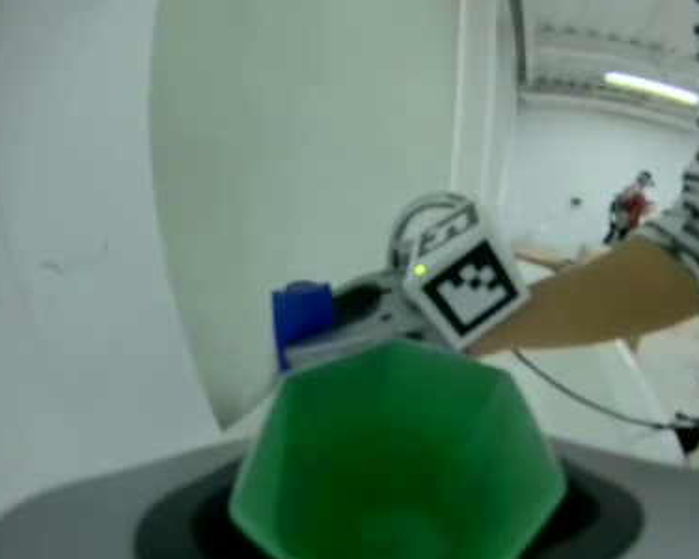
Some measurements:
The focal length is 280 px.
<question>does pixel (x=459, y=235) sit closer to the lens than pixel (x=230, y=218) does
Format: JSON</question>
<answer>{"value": true}</answer>
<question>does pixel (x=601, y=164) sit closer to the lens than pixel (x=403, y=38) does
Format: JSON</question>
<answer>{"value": false}</answer>
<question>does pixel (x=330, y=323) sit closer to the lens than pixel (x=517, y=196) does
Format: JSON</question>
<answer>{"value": true}</answer>
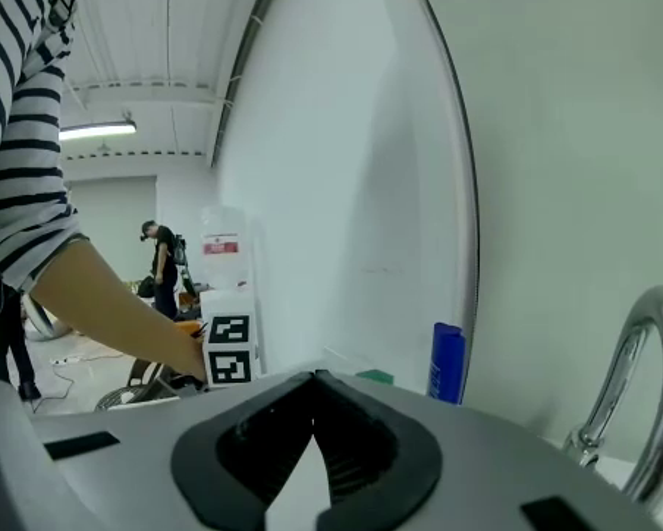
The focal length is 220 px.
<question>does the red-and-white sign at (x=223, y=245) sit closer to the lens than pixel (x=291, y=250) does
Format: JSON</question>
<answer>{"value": false}</answer>
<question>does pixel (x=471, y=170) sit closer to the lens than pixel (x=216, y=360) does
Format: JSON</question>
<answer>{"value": false}</answer>
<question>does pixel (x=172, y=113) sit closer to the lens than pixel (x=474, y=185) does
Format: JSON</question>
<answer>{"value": false}</answer>
